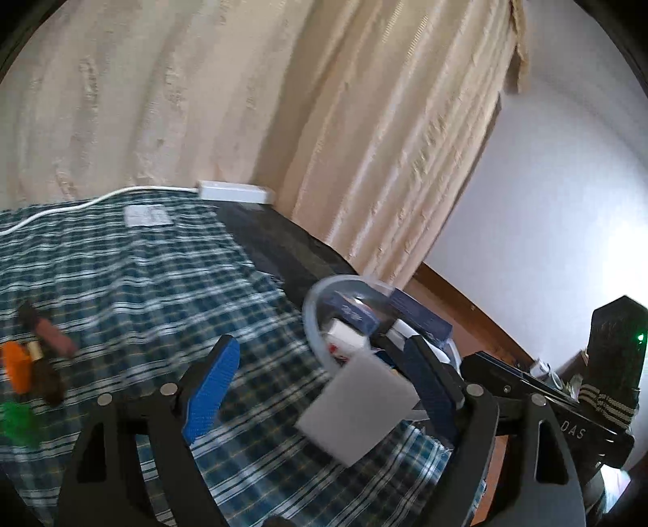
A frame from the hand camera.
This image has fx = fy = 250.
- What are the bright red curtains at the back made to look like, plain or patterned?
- They're cream, not red, and patterned.
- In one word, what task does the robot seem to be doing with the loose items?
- Tidying
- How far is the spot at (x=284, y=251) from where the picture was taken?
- around 40.8 cm
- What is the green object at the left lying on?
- The green object is lying on the plaid cloth.
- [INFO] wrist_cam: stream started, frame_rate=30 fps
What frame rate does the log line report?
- The log line reports a frame rate of 30 fps.
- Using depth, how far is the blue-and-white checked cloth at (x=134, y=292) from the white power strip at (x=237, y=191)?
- around 34.5 cm
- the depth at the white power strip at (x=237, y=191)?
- around 49.8 cm
